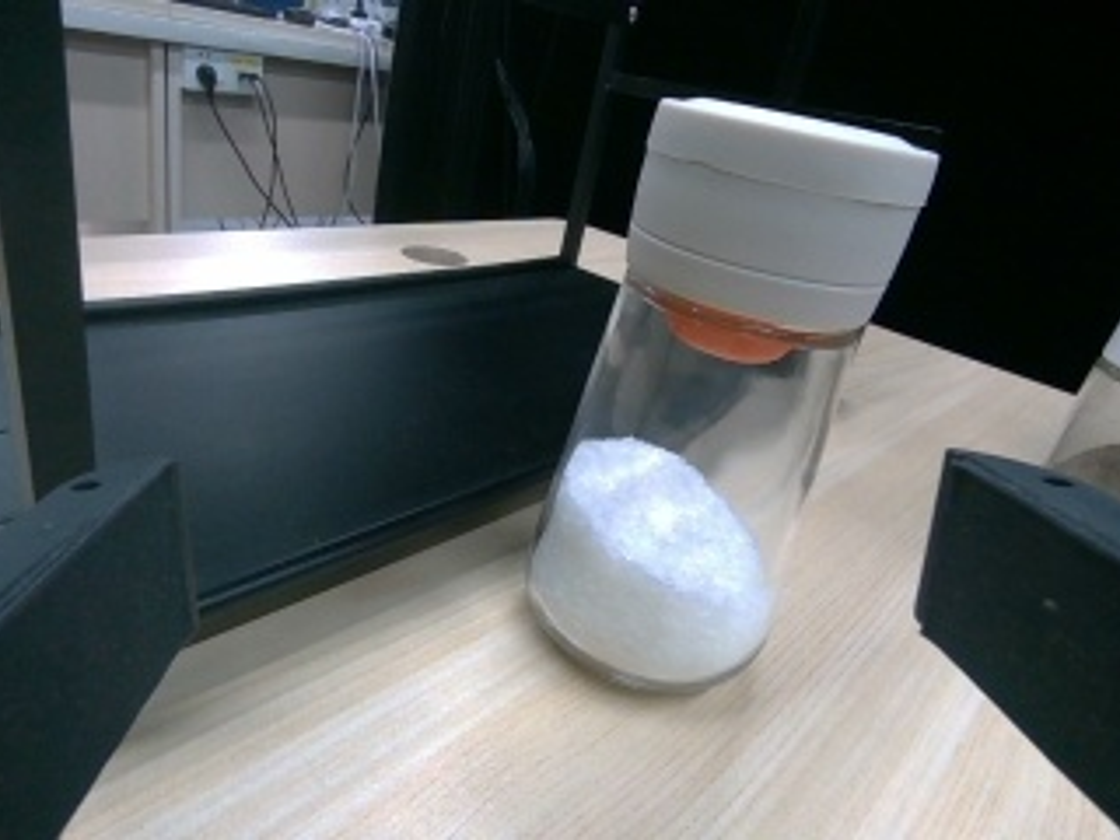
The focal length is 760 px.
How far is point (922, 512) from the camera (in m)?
0.376
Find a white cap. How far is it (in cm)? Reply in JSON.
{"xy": [778, 201], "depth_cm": 16.5}
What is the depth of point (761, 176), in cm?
16.4
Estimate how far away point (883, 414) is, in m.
0.498
